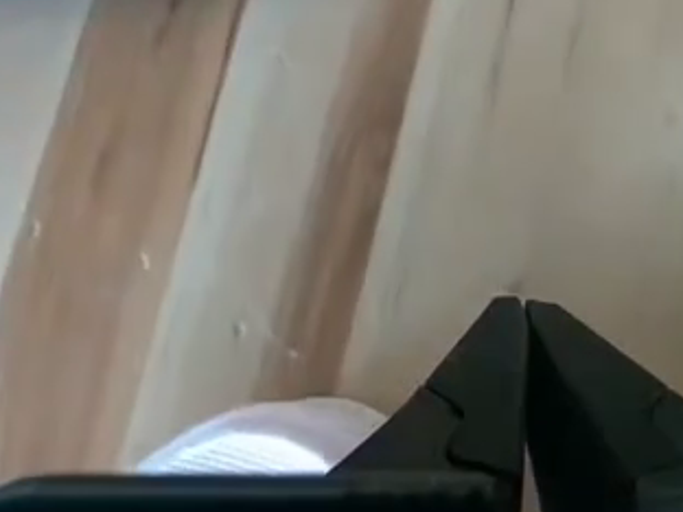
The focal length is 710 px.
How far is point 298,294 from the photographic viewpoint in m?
0.147

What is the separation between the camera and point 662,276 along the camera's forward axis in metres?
0.118

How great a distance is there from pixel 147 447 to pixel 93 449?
0.013m

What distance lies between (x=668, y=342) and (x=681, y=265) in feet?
0.045

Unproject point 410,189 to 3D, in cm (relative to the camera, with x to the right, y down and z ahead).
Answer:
(1.4, -1.3, 14.0)

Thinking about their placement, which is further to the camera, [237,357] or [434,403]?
[237,357]

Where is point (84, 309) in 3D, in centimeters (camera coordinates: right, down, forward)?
(-5.5, 1.1, 16.9)

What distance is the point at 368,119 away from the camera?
14.7cm

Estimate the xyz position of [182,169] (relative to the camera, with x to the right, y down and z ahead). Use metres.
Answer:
(-0.034, -0.019, 0.164)

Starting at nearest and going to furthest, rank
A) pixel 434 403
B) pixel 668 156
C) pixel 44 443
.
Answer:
1. pixel 434 403
2. pixel 668 156
3. pixel 44 443

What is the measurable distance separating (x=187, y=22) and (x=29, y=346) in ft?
0.266

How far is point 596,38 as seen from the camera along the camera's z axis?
0.422ft

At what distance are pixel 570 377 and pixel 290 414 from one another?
69mm

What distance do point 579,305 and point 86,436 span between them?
0.351 feet

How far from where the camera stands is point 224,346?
15.3cm

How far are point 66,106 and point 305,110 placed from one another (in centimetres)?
6.3

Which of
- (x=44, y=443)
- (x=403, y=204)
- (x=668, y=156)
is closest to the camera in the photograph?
(x=668, y=156)

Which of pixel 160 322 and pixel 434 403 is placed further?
pixel 160 322

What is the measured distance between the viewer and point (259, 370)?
0.148m

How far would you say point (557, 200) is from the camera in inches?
5.03

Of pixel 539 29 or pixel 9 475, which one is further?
pixel 9 475

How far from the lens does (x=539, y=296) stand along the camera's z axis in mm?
127

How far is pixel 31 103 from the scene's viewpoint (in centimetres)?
18.5
